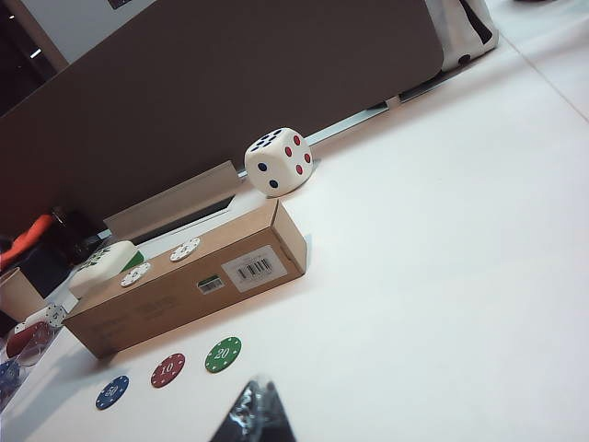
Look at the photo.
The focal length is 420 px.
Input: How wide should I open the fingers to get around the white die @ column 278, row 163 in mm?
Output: 110 millimeters
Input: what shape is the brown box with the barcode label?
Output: It's a long rectangular box.
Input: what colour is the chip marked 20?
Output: The chip marked 20 is green with white marks around its edge.
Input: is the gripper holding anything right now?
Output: No, nothing appears to be held by the dark tip at the bottom of the view.
